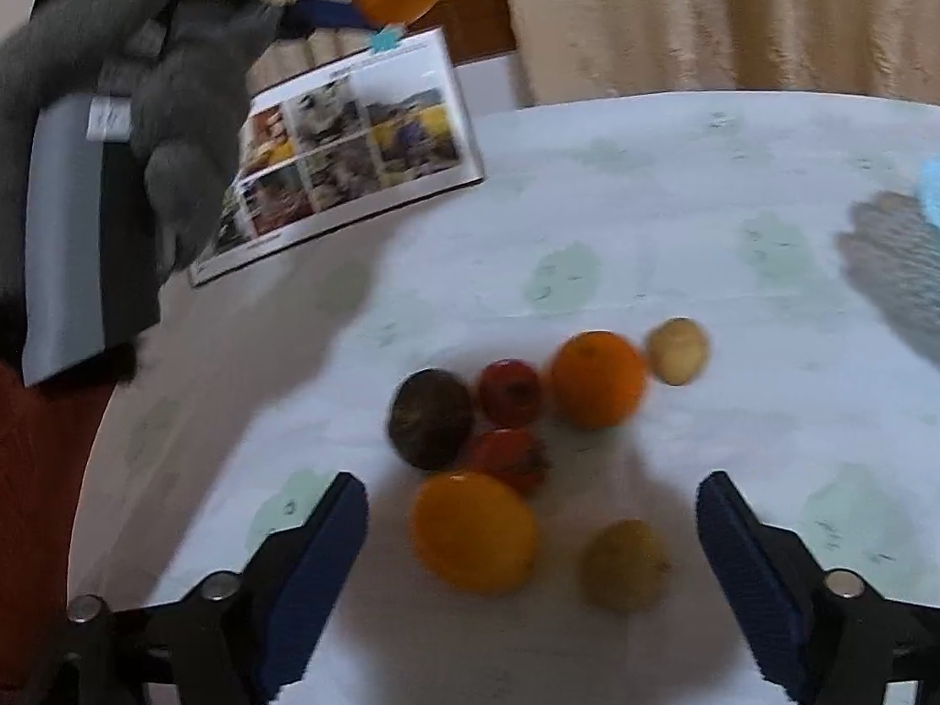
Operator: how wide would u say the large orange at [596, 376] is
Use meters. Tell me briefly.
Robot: The large orange at [596, 376]: about 0.037 m.
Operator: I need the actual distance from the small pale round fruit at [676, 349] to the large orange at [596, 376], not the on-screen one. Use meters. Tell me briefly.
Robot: 0.039 m
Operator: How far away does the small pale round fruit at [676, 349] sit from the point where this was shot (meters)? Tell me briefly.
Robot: Somewhere near 0.203 m.
